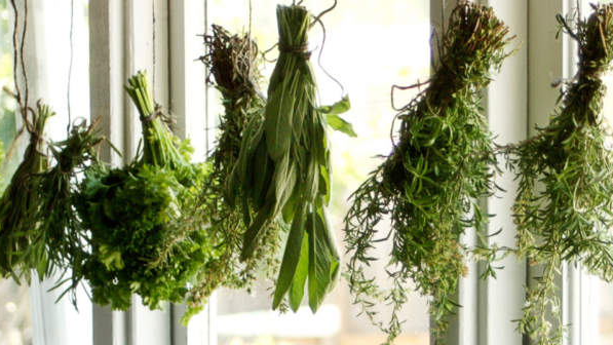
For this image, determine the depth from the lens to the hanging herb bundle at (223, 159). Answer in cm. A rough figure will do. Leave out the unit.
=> 81
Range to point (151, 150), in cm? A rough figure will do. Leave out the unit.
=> 90
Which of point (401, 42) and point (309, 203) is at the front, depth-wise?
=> point (309, 203)
